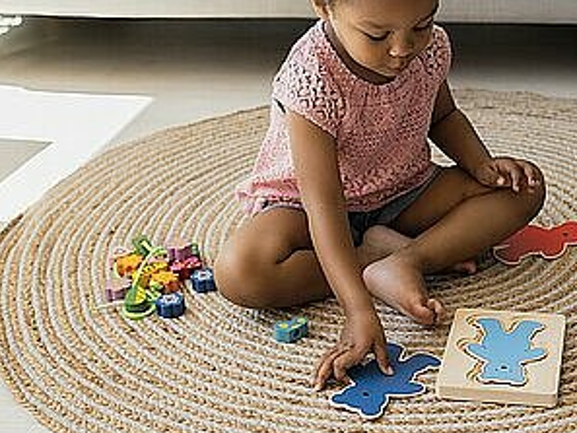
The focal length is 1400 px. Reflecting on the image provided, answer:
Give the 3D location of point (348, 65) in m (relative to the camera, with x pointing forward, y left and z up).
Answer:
(1.80, -0.08, 0.19)

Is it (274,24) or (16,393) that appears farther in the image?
(274,24)

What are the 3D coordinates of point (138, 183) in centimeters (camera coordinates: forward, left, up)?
(231, 24, 5)

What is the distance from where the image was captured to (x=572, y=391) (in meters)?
1.64

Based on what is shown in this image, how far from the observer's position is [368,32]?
5.43 feet

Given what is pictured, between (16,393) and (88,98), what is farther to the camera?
(88,98)

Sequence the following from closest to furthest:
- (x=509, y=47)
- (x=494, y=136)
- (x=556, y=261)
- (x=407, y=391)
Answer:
1. (x=407, y=391)
2. (x=556, y=261)
3. (x=494, y=136)
4. (x=509, y=47)

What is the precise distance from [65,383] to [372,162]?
498mm

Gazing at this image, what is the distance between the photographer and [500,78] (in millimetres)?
2742

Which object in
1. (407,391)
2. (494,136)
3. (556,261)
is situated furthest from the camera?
(494,136)

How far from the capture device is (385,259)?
186 centimetres

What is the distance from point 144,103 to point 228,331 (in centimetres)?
96

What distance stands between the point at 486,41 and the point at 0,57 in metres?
1.04

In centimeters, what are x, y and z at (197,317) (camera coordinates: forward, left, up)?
(187, 12, -13)

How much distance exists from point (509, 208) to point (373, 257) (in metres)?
0.20

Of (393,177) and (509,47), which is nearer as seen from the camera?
(393,177)

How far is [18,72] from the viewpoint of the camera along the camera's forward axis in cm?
292

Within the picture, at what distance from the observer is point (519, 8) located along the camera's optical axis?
2610 millimetres

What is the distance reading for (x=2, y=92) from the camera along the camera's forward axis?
2.81m

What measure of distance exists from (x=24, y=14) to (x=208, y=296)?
128cm

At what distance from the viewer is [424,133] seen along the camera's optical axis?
75.6 inches

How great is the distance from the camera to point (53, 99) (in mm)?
2748

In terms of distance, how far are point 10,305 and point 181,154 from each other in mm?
571
